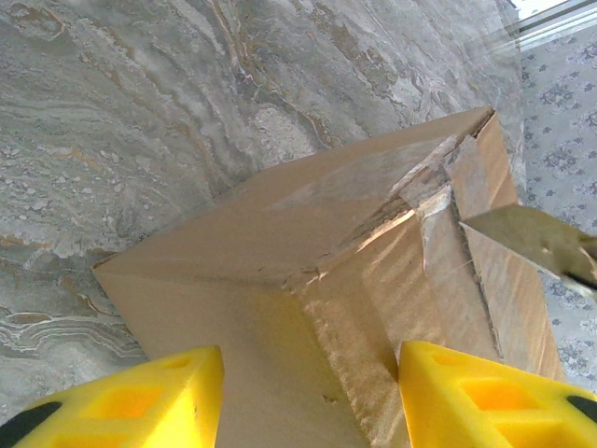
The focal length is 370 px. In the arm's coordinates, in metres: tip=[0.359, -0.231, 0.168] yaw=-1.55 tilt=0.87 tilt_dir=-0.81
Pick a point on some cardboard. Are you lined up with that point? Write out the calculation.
Cardboard: pixel (339, 257)
Spot straight below the gripper: (308, 362)
Error right in the picture ≈ -0.004 m
Error up in the picture ≈ 0.026 m
Picture right, in the arm's axes = (cos(yaw), sin(yaw)) = (cos(-1.55), sin(-1.55)) = (0.021, -1.000)
Picture up, in the arm's axes = (-sin(yaw), cos(yaw)) = (1.000, 0.021)
Move = error right × picture right + error up × picture up = -0.004 × (0.021, -1.000) + 0.026 × (1.000, 0.021) = (0.026, 0.005) m
Goal = tip + move = (0.359, -0.231) + (0.026, 0.005) = (0.385, -0.226) m
Length of the move = √(0.026² + 0.005²) = 0.026 m
Lined up (within 0.02 m)? 0.026 ≥ 0.02, so no
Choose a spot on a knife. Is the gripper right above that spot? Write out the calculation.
Knife: pixel (561, 249)
Spot straight below the gripper: (308, 362)
Error right in the picture ≈ 0.036 m
Error up in the picture ≈ 0.027 m
Picture right, in the arm's axes = (cos(yaw), sin(yaw)) = (cos(-1.55), sin(-1.55)) = (0.021, -1.000)
Picture up, in the arm's axes = (-sin(yaw), cos(yaw)) = (1.000, 0.021)
Move = error right × picture right + error up × picture up = 0.036 × (0.021, -1.000) + 0.027 × (1.000, 0.021) = (0.028, -0.035) m
Goal = tip + move = (0.359, -0.231) + (0.028, -0.035) = (0.387, -0.266) m
Length of the move = √(0.028² + (-0.035)²) = 0.045 m
Lined up (within 0.02 m)? 0.045 ≥ 0.02, so no
